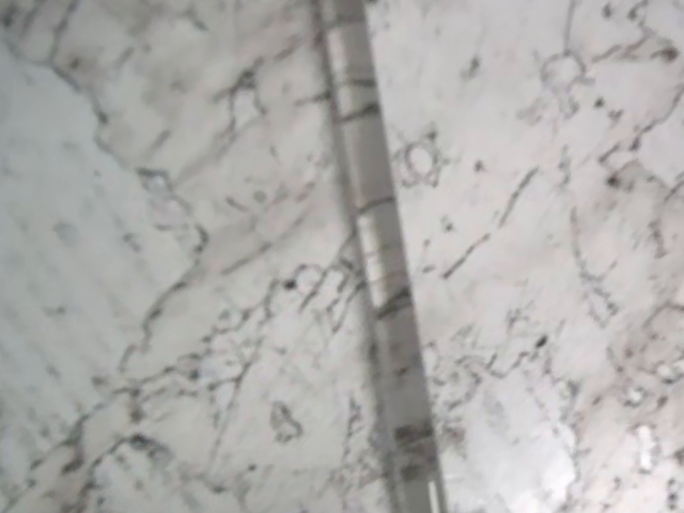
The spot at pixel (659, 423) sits 0.11 m from the camera.
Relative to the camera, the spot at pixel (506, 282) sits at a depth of 0.11 m.
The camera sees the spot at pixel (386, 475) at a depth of 0.10 m.
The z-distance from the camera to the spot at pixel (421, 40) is 0.11 m.
